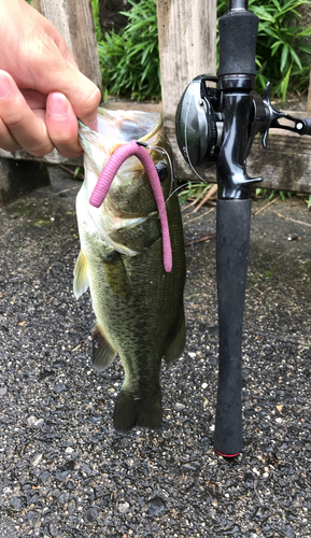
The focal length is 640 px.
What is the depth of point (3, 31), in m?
0.421
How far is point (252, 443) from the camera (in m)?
0.602
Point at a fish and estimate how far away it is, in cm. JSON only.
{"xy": [131, 263], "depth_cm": 52.1}
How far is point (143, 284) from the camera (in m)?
0.526
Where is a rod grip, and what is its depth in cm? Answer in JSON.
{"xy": [231, 320], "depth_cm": 48.0}
